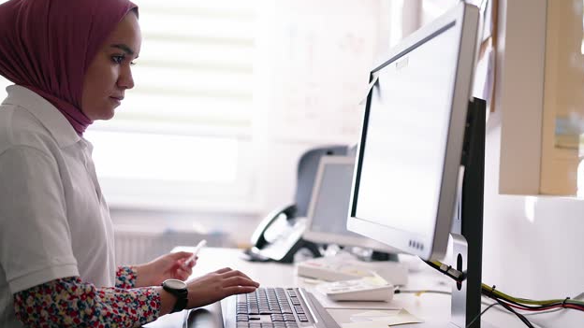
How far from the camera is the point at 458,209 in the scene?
0.96 m

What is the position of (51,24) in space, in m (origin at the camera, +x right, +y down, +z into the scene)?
(-0.46, -0.27, 1.11)

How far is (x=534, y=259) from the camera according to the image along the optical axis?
1139mm

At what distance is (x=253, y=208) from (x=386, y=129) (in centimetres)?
220

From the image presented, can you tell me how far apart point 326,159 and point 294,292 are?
35.6 inches

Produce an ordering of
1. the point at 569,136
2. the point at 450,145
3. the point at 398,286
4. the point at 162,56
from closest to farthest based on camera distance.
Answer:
the point at 450,145
the point at 569,136
the point at 398,286
the point at 162,56

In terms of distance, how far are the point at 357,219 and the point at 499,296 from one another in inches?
12.2

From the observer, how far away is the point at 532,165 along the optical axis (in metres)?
1.25

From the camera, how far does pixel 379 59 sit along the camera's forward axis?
115 cm

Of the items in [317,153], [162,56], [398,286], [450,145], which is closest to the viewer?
[450,145]

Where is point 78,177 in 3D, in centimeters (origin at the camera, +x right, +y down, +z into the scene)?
(-39, 2, 106)

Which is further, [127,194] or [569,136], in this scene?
[127,194]

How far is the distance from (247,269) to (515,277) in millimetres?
795

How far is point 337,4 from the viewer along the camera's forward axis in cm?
328

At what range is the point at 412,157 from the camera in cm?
90

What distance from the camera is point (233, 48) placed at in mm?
3291

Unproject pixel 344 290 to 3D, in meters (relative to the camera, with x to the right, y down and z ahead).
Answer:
(0.11, 0.27, 1.24)

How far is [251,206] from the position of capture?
10.5 feet

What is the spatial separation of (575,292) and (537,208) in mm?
200

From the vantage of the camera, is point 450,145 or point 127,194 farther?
point 127,194

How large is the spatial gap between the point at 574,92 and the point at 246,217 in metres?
2.24

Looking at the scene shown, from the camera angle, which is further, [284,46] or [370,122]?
[284,46]

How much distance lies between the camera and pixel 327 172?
2.00m
